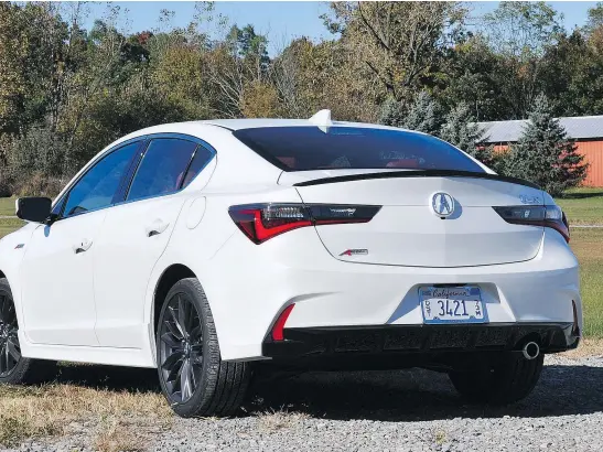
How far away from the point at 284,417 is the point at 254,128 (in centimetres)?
174

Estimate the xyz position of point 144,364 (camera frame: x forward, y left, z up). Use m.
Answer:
(6.94, 0.89, -0.78)

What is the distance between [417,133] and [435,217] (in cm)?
158

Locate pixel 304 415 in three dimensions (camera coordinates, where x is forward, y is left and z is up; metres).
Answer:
(6.70, -0.02, -1.03)

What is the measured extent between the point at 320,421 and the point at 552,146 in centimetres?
5871

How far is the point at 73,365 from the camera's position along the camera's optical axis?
967 centimetres

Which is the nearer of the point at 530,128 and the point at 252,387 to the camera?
the point at 252,387

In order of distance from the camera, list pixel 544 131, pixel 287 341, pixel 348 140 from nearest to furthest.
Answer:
1. pixel 287 341
2. pixel 348 140
3. pixel 544 131

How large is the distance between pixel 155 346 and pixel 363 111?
65197 millimetres

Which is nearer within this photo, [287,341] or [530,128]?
[287,341]

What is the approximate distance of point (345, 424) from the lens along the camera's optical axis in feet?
20.9

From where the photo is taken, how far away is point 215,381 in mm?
6292

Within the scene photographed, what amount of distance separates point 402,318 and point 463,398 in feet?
5.99

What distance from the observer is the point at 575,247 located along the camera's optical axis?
1203 inches

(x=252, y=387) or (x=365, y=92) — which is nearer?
(x=252, y=387)

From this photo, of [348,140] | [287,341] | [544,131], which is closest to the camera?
[287,341]

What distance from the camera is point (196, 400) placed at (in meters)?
6.42

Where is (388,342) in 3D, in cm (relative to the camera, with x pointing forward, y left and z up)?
(619, -44, -59)

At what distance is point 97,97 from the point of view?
7792 cm

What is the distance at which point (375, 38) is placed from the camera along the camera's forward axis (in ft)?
237

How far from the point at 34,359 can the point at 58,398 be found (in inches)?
35.3

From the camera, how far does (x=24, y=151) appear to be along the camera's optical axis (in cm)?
7069

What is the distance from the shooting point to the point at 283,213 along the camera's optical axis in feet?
19.7
